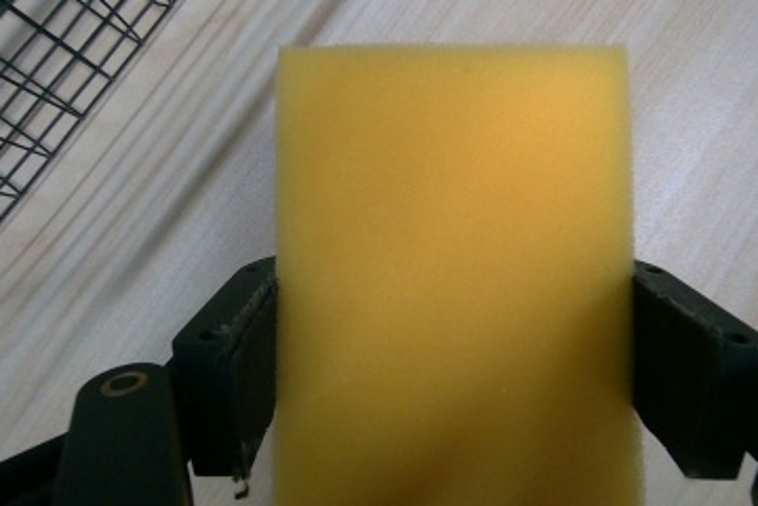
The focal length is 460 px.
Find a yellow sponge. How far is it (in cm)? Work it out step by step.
Position in the image: (453, 258)
Edges: (278, 276), (630, 276)
Size in pixels = 630 - 278 = 352 px
Actual size: about 6.6 cm
Depth = focal length * actual size / size in pixels = 460 * 6.6 / 352 = 8.6 cm
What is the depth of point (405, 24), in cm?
12.8
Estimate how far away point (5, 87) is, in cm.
12.5
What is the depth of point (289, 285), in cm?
8.5
